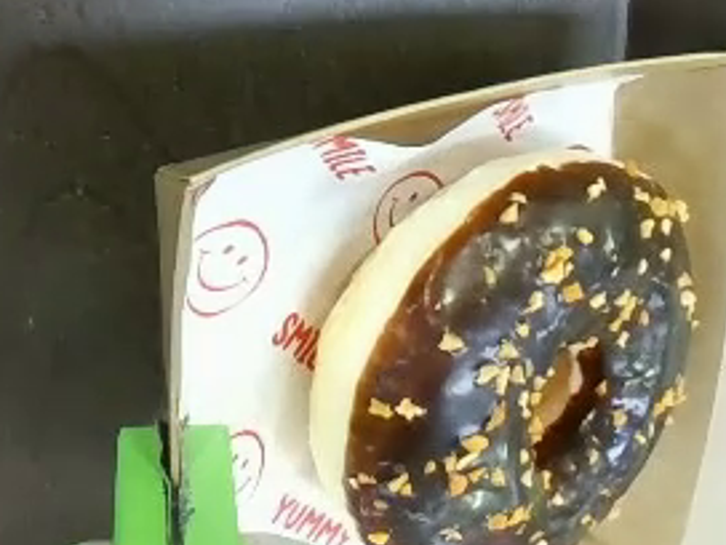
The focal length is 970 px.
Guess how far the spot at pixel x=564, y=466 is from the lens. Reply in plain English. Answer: Roughly 19.2 centimeters from the viewpoint.
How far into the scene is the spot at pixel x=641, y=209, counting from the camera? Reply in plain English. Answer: Estimated at 17.7 centimeters.
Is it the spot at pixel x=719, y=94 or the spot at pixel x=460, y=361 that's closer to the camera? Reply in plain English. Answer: I'd say the spot at pixel x=460, y=361.
